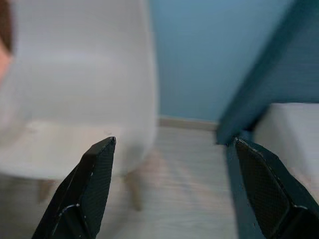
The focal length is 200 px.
**Question:** Could you tell me how far apart the spot at (x=19, y=226) and the spot at (x=146, y=178) really are?
**Answer:** 51 cm.

**Question:** Could you tell me how far apart the floor at (x=185, y=200) and the spot at (x=123, y=202) really are?
**Answer:** 24 cm.

**Question:** Could you tell me how far apart the spot at (x=310, y=216) and the spot at (x=138, y=210) really are?
**Answer:** 80 cm.

**Question:** Could you tell me how far apart the spot at (x=130, y=210) and the spot at (x=218, y=121) really are?
**Answer:** 55 cm.

